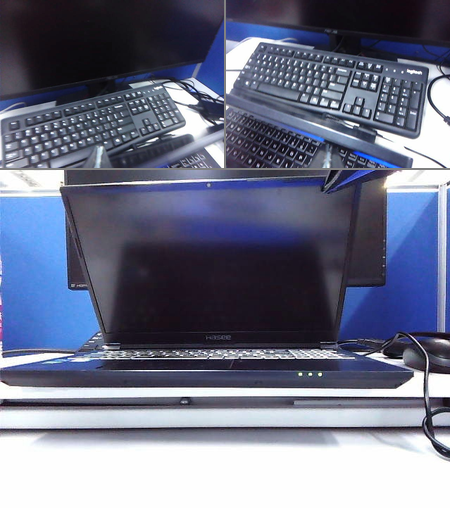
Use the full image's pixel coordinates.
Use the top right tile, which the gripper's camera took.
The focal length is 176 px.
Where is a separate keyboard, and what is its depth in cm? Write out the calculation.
Position in the image: (336, 86)
Edge pixels: (241, 71), (423, 103)
Span in the image = √((423 - 241)² + (103 - 71)²) = 185 px
Real span ≈ 44.0 cm
Distance from the camera = focal length × real span / span in the image = 176 × 44.0 / 185 = 41.9 cm
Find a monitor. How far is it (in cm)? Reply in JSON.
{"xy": [347, 4], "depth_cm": 30.2}
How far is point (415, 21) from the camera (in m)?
0.280
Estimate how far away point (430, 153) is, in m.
0.296
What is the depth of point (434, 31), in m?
0.281
